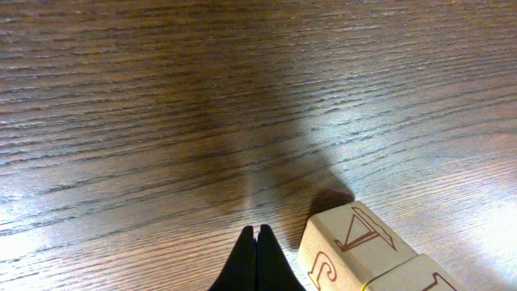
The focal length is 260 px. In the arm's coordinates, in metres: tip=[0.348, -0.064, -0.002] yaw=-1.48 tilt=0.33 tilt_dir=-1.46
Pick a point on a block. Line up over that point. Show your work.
Block: at (352, 249)
Where the gripper would land: (249, 220)
Error right in the image ≈ 0.033 m
Error up in the image ≈ -0.003 m
Image right, in the arm's axes = (cos(yaw), sin(yaw)) = (cos(-1.48), sin(-1.48)) = (0.091, -0.996)
Image up, in the arm's axes = (-sin(yaw), cos(yaw)) = (0.996, 0.091)
Move = error right × image right + error up × image up = 0.033 × (0.091, -0.996) + (-0.003) × (0.996, 0.091) = (0.000, -0.033) m
Goal = tip + move = (0.348, -0.064) + (0.000, -0.033) = (0.348, -0.097) m
Length of the move = √(0.000² + (-0.033)²) = 0.033 m
Lined up before moving (within 0.02 m)? 0.033 ≥ 0.02, so no
